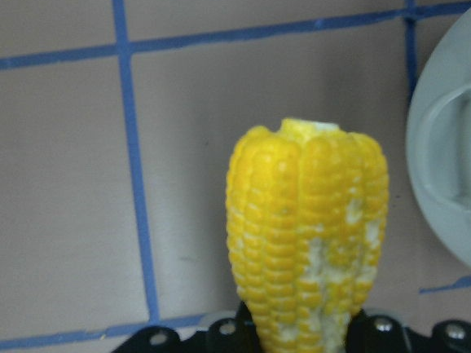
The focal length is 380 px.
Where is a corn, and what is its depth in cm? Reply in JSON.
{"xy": [306, 183], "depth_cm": 10.6}
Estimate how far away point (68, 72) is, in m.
0.319
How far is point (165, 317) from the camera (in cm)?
33.7
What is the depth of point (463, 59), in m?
0.240
